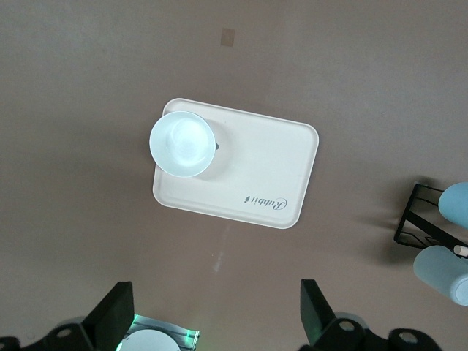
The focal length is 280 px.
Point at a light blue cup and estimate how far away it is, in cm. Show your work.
Pixel: (454, 199)
Edge pixels: (453, 185), (453, 222)
Size in the image = 222 − 185 = 37 px
Physical size ≈ 6.3 cm
Distance = focal length × physical size / size in the image = 280 × 6.3 / 37 = 47.7 cm
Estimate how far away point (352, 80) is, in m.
0.527
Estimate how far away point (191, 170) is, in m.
0.537
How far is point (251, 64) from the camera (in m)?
0.526
